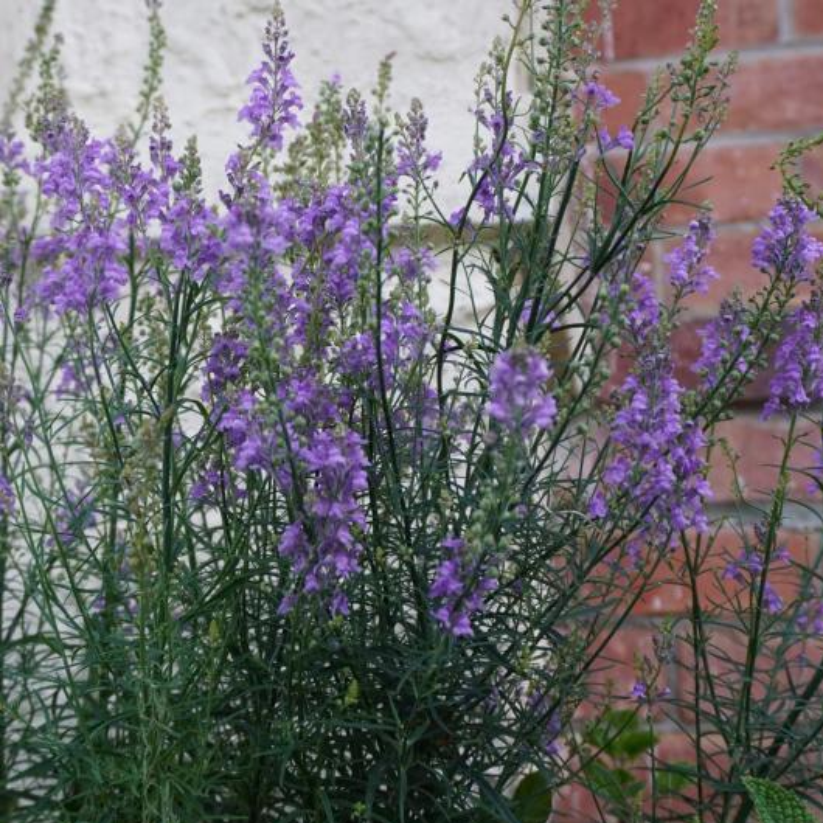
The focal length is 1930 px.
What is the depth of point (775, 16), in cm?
142.6
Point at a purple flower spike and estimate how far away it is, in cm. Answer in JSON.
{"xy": [806, 357], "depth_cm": 111.1}
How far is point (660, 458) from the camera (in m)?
1.025
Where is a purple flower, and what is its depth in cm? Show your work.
Position in the image: (657, 452)
Edge pixels: (645, 350), (668, 538)
Span in pixels = sqrt((668 - 645)**2 + (538 - 350)**2) = 189 px
Actual span ~ 10.1 cm
Depth = focal length * actual span / span in pixels = 1930 * 10.1 / 189 = 103.1 cm
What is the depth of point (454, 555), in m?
0.971
